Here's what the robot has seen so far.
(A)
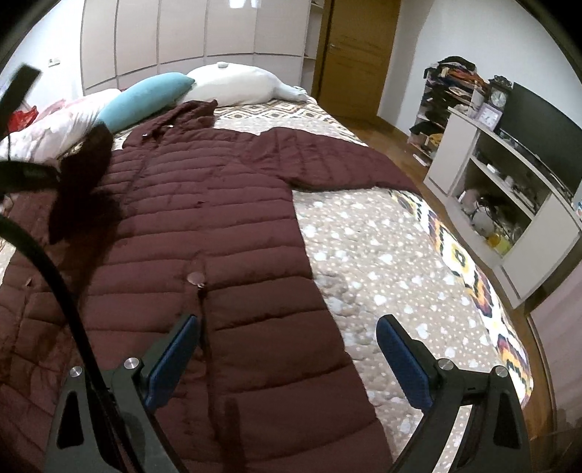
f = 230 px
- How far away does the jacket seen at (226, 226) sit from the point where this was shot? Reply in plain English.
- Roughly 0.235 meters.
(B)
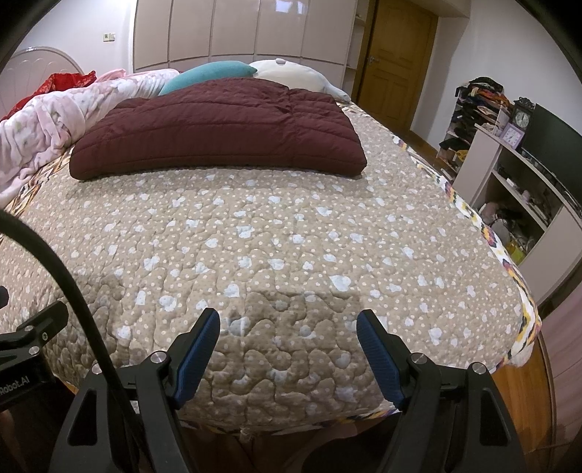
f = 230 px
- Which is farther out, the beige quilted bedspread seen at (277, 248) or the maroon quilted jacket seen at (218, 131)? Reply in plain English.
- The maroon quilted jacket.
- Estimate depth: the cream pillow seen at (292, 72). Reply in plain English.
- It's about 0.789 meters away.
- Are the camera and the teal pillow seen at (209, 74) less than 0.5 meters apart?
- No
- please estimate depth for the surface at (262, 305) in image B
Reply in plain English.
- Maybe 0.164 meters.
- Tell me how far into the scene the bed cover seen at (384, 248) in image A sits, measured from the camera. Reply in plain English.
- I'd estimate 0.263 meters.
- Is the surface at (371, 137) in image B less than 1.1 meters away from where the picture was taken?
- Yes
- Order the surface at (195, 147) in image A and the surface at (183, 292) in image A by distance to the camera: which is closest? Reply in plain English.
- the surface at (183, 292) in image A
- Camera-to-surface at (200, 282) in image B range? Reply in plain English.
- Maybe 0.170 meters.
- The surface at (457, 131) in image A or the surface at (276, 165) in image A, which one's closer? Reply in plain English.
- The surface at (276, 165) in image A, I think.
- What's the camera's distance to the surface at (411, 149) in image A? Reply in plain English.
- About 2.021 meters from the camera.
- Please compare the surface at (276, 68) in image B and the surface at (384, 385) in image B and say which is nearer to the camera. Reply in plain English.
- Going with the surface at (384, 385) in image B.
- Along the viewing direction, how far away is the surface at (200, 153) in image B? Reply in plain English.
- Around 0.281 meters.
